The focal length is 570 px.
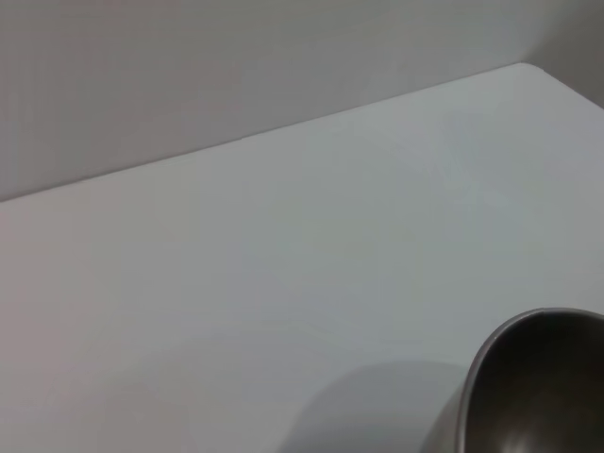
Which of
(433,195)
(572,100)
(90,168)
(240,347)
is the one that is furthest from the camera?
(572,100)

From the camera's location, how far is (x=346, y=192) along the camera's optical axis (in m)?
0.450

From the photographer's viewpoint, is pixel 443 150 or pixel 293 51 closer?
pixel 293 51

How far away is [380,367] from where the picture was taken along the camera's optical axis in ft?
1.107

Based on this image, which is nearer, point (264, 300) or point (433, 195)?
point (264, 300)

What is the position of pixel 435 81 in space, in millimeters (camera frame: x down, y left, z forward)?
(-151, -142, 589)

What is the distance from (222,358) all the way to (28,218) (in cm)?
15.0

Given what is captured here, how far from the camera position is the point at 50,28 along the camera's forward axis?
0.969ft

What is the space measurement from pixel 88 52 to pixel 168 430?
0.675ft

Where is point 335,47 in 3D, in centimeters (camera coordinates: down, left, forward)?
(-14.1, -3.1, 44.8)

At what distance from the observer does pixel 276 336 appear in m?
0.338

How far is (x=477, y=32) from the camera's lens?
570mm

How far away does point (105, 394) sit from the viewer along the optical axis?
0.954 ft

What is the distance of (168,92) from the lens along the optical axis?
37.6 cm

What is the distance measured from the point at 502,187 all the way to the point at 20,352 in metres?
0.391

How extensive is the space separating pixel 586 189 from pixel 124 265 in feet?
1.352

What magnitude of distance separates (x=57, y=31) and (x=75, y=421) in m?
0.196

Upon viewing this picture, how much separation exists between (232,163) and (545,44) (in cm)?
46.1

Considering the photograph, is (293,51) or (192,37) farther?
(293,51)

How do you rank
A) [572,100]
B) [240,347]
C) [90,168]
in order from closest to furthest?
1. [240,347]
2. [90,168]
3. [572,100]

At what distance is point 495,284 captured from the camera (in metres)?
0.408

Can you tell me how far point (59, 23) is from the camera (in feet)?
0.972

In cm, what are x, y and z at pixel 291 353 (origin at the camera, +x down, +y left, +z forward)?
(7.2, 0.3, 33.1)
